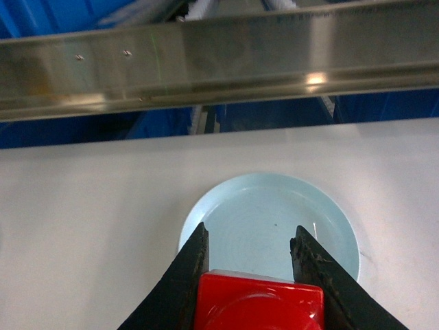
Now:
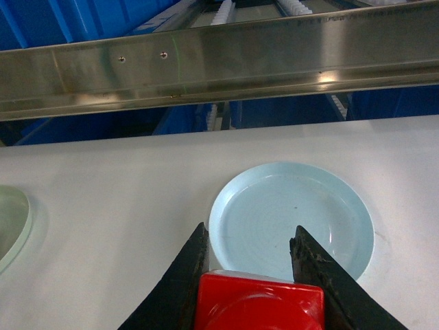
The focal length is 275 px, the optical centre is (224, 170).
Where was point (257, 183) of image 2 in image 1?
[235, 195]
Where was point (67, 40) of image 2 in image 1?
[13, 36]
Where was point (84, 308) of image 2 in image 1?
out of view
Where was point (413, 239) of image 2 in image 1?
[401, 260]
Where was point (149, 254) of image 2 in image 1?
[113, 277]
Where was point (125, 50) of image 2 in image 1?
[84, 48]
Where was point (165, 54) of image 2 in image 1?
[128, 53]
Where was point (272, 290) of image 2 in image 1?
on the gripper
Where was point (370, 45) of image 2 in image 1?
[357, 45]
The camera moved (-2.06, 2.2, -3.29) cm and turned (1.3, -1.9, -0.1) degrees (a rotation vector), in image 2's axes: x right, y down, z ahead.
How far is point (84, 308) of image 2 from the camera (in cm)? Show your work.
Same point in image 1: out of view, so can't triangulate
Depth ≈ 29.7 cm
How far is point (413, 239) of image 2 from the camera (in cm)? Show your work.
Same point in image 1: (401, 260)
Lens distortion: small
Without the rotation = (401, 260) rotated by (-1.3, 1.9, 0.1) degrees = (415, 269)
Shift in y = 269 - 239 = 30 px
Pixels from centre = 269 - 170 = 99 px
Depth = (focal length × move down - pixels from centre × move ahead) / shift = (275 × 2.2 - 99 × (-3.29)) / 30 = (605 - (-325.71)) / 30 = 930.71 / 30 = 31.0 cm
